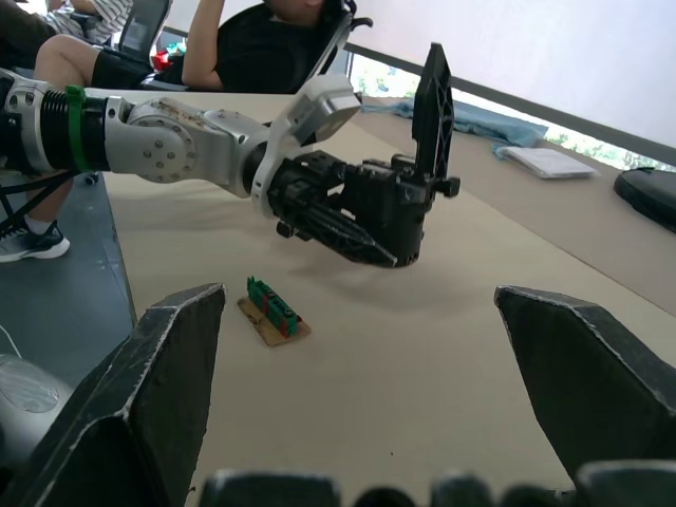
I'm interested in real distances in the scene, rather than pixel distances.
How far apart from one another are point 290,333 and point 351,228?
0.257 ft

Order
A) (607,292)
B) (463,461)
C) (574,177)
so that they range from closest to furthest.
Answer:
(463,461) → (607,292) → (574,177)

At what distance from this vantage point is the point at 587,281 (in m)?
0.359

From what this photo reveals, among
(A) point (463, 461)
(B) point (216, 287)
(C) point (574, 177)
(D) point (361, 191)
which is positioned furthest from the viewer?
(C) point (574, 177)

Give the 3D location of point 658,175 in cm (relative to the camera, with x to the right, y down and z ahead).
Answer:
(45.4, -11.6, 58.8)

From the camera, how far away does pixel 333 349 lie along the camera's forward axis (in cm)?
25.7

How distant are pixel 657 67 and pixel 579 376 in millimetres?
941

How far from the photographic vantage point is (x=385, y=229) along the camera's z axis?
273mm

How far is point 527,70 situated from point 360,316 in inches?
35.48

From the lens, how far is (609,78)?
81.2 cm

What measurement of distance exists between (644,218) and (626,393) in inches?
22.44

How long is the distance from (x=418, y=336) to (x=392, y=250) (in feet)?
0.193

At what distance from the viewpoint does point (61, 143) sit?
29.6 centimetres

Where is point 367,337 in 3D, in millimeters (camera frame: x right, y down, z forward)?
(17, 52, 268)

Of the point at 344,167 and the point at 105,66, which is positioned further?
the point at 105,66

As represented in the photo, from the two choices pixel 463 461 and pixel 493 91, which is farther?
pixel 493 91

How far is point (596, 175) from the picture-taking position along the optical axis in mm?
643

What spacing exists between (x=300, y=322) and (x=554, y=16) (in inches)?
38.34

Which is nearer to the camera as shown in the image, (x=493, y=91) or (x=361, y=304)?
(x=361, y=304)

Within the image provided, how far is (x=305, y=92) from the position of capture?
272 mm

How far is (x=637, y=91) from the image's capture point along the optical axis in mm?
776

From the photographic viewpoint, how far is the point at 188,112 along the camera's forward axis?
0.315 metres

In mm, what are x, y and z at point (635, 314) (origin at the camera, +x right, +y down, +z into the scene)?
(233, 45, 327)
